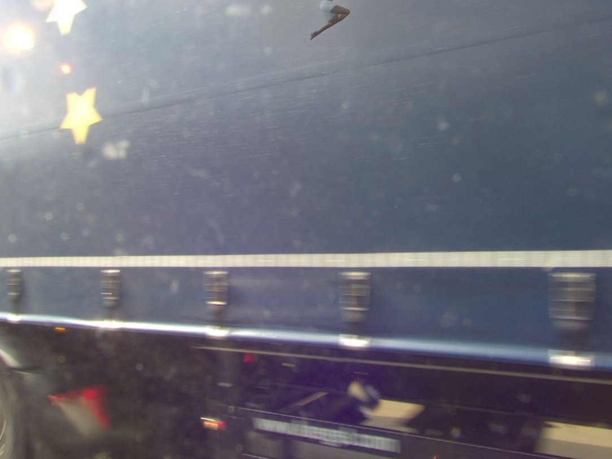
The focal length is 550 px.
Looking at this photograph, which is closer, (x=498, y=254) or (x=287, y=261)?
(x=498, y=254)

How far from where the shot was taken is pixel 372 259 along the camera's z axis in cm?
204

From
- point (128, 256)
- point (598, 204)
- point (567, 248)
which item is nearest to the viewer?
point (567, 248)

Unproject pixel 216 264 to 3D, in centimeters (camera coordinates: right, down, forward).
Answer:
(-39, 15, 236)

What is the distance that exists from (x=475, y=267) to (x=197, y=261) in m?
1.15

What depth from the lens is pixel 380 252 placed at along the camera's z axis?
2.07 metres

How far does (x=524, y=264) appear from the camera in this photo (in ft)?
6.04

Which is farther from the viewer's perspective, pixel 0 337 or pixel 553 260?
pixel 0 337

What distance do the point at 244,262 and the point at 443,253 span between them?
800 millimetres

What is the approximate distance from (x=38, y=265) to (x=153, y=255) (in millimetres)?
920

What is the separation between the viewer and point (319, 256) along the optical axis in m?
2.12

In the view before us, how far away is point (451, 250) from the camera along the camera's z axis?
6.24 feet

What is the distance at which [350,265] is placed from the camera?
2.10 meters

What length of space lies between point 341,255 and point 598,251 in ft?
2.66

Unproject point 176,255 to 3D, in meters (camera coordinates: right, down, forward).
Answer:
(-0.59, 0.12, 2.47)

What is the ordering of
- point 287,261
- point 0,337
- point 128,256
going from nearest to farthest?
point 287,261 < point 128,256 < point 0,337

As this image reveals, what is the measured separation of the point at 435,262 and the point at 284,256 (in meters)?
0.57

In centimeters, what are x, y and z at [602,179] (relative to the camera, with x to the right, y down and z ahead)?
(89, -14, 179)

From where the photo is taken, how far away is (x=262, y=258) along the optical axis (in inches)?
88.4

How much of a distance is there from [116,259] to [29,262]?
28.9 inches

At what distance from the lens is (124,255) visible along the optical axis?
2.68 metres

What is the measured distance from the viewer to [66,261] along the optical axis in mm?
2891

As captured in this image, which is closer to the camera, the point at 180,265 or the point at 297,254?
the point at 297,254
